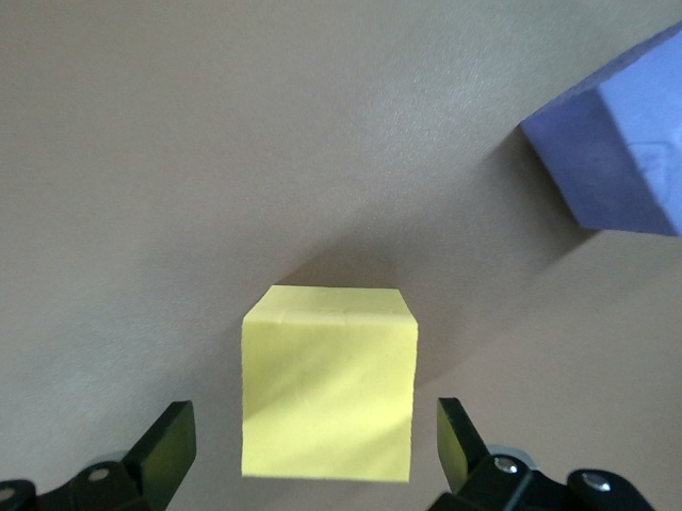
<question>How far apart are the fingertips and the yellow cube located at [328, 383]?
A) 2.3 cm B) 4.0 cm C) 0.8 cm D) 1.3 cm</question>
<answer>A)</answer>
